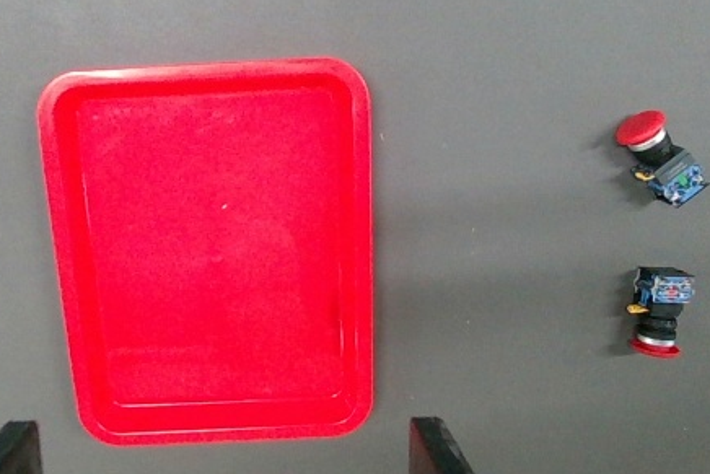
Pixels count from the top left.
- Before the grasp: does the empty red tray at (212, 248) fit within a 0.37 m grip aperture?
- Yes
